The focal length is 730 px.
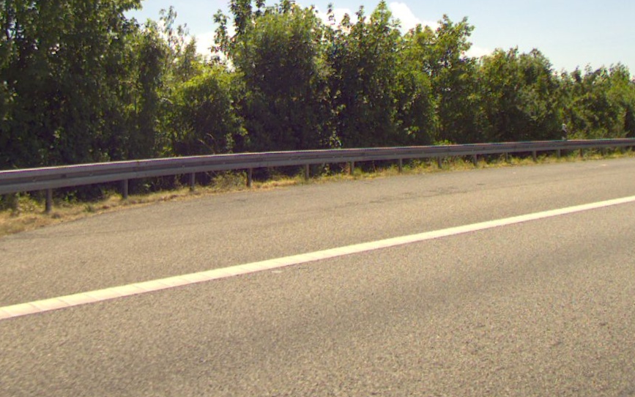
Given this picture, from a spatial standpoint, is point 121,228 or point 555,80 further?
point 555,80

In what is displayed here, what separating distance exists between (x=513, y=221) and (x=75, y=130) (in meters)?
8.72

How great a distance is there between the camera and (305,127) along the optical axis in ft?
69.3

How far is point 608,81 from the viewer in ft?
130

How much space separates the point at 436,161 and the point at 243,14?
7439 millimetres

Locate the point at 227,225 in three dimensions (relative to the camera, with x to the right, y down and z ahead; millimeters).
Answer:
(-1205, 345, 9693)

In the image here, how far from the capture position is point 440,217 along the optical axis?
1082 cm

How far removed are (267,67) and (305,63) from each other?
144 centimetres

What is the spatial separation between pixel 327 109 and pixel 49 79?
36.7ft

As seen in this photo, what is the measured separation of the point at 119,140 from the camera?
608 inches

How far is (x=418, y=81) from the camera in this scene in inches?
1053

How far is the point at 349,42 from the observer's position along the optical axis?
79.2 ft

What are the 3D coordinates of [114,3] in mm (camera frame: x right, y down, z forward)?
(-4242, -3927, 14587)

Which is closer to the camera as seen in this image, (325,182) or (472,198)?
(472,198)

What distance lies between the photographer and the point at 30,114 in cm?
1289

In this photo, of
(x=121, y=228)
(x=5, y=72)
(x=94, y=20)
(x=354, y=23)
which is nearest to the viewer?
(x=121, y=228)

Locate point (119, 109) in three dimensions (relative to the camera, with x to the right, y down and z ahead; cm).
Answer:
(-436, -187, 1558)

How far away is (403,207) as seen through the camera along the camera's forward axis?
469 inches

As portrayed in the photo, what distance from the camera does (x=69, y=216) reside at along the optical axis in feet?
34.1

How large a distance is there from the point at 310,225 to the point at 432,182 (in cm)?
727

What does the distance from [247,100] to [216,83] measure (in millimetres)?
1611

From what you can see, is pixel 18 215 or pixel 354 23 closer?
pixel 18 215

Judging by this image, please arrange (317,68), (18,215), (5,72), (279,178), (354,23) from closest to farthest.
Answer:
(18,215)
(5,72)
(279,178)
(317,68)
(354,23)
